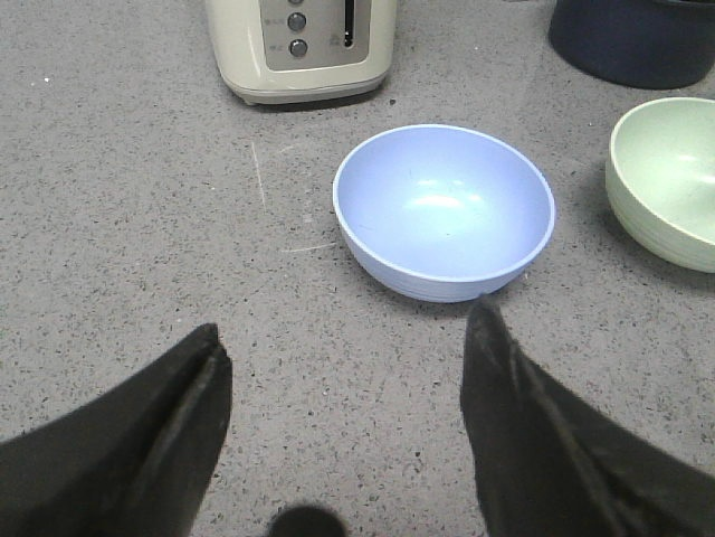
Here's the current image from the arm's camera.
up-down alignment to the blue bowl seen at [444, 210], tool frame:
0.041 metres down
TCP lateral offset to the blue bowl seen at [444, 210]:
0.065 metres to the right
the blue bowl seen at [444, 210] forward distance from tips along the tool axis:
0.274 metres
